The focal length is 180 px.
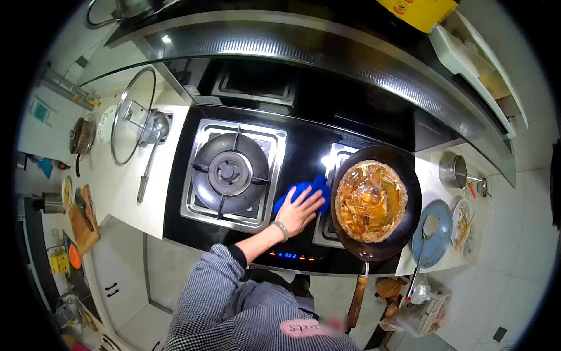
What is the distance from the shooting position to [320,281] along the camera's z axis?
1298 mm

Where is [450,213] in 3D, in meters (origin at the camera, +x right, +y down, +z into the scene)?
(0.699, 0.123, 0.545)

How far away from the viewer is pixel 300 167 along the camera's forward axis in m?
0.566

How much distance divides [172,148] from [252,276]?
560 mm

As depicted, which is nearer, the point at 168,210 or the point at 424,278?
the point at 168,210

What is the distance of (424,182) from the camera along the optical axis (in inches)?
24.01

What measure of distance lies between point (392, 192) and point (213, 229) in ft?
1.927

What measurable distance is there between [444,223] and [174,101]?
123.4cm

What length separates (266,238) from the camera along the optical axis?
0.446 metres

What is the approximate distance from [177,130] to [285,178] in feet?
1.401

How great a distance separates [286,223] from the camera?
0.497 metres

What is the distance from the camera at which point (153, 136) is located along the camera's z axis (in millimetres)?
500

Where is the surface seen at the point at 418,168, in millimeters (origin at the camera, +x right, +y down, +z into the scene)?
(531, -69, 608)

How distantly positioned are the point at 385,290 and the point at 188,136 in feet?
5.673

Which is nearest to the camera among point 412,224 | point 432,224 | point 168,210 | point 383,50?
point 383,50

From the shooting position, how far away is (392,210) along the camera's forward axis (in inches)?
20.03

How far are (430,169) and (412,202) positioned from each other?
286 mm

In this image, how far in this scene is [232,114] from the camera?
56.5 centimetres

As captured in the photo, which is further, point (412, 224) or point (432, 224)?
point (432, 224)

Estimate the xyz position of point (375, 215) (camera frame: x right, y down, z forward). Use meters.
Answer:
(0.255, 0.092, 0.492)

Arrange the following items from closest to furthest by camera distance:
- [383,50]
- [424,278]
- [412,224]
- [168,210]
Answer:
[383,50] → [412,224] → [168,210] → [424,278]

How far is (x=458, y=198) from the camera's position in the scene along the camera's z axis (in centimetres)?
59.5

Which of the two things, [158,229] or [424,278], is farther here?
[424,278]
